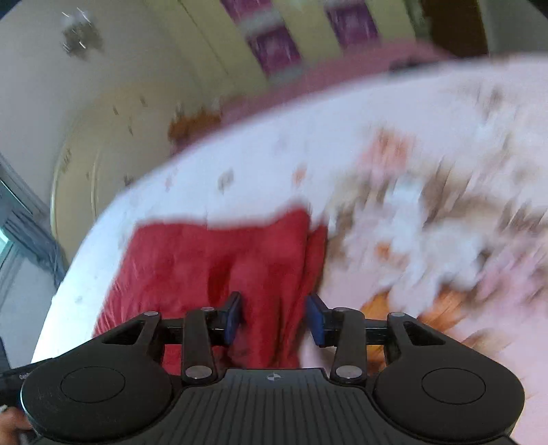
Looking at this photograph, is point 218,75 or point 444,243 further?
point 218,75

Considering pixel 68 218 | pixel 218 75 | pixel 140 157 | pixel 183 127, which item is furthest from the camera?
pixel 218 75

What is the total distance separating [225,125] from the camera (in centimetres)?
155.5

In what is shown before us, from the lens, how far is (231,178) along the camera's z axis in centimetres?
40.4

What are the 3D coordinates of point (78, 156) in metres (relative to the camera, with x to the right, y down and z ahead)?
(-0.956, -0.389, 0.924)

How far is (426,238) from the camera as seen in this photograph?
197mm

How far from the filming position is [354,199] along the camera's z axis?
10.40 inches

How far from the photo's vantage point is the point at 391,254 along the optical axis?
0.207m

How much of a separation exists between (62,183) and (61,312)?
0.714 metres

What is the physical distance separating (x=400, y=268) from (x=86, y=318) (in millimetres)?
521

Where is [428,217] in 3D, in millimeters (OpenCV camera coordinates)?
(142, -18, 206)

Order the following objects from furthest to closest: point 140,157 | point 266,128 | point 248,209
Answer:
point 140,157
point 266,128
point 248,209

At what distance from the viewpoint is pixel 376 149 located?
296 mm

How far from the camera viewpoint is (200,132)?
5.277 feet

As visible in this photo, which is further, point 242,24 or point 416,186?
point 242,24

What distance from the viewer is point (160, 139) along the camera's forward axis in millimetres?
1493

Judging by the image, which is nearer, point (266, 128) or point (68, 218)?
point (266, 128)

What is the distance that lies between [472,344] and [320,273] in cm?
14.6

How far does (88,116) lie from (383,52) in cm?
183.5

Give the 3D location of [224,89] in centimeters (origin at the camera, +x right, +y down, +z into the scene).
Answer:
(-49.9, -144.5, 217.5)

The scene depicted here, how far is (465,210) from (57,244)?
1.234m

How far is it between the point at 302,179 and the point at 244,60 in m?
2.267

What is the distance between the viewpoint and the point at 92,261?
0.517 m
